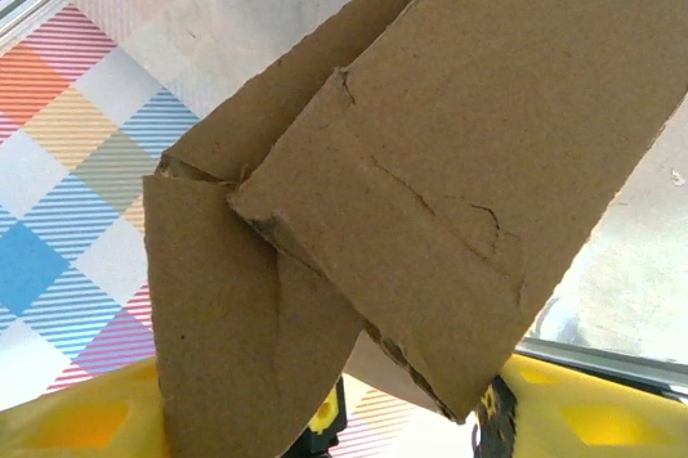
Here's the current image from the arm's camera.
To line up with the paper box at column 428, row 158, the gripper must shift right.
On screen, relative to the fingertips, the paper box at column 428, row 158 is higher.
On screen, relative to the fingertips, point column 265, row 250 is higher.
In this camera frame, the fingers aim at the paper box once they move up.
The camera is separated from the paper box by 3 inches.
